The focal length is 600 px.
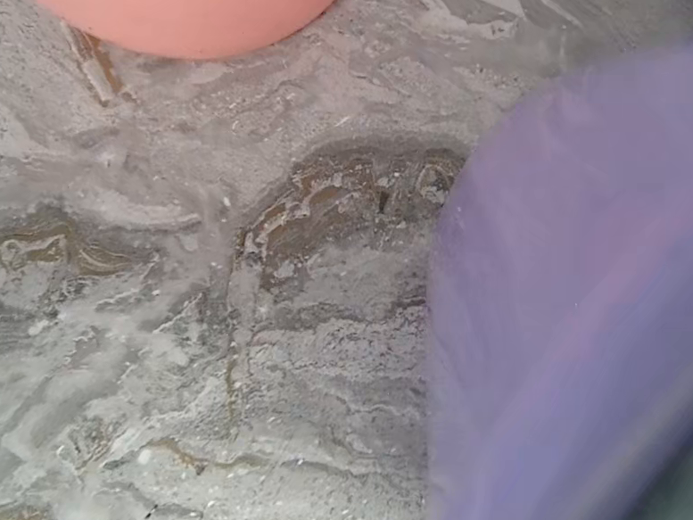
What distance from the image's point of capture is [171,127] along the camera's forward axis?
10.33 inches

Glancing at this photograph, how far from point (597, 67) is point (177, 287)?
8.17 inches

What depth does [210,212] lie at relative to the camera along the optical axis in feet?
0.837

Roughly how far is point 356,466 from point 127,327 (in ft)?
0.335

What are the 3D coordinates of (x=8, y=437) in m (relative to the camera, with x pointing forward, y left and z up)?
(0.239, 0.122, -0.061)

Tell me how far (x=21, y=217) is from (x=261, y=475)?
135 millimetres

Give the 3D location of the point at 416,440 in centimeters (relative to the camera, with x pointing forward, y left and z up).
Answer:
(23.8, -2.9, -6.7)

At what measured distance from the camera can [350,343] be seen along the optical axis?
24.5 cm

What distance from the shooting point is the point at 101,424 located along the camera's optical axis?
238mm

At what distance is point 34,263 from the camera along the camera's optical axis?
0.829 ft

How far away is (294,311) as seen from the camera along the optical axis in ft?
0.812

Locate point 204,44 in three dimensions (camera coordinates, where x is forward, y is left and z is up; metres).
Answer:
(0.237, 0.052, 0.076)

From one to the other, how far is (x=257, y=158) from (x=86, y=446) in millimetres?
122

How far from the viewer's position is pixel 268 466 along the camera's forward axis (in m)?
0.234

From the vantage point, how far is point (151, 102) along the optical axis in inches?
10.41

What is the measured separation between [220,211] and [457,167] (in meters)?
0.102

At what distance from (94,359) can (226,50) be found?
123 millimetres

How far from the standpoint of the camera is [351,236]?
25.4 cm
